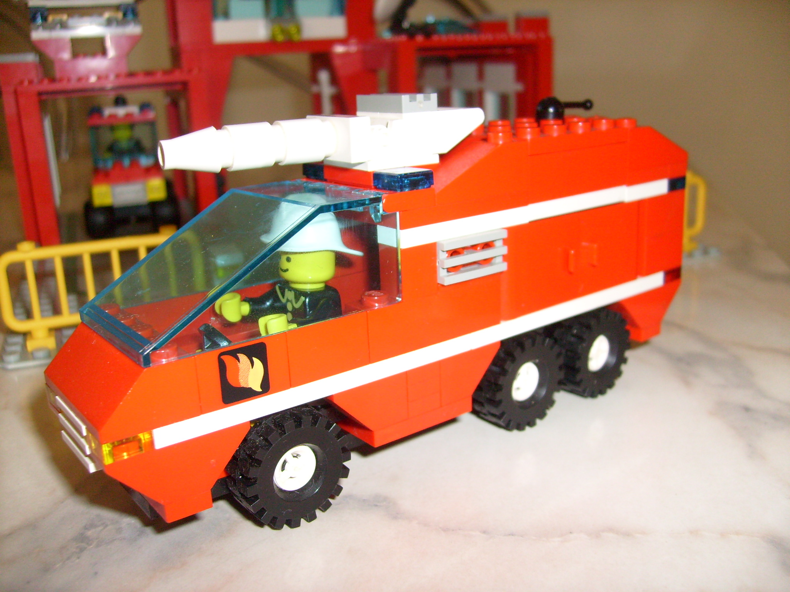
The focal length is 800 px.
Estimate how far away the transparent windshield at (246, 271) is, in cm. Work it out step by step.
Edges: (79, 314), (378, 238)
Physical size ≈ 5.4 cm
Size in the image = √((378 − 79)² + (314 − 238)²) = 309 px
Distance from the camera = focal length × physical size / size in the image = 800 × 5.4 / 309 = 14.0 cm
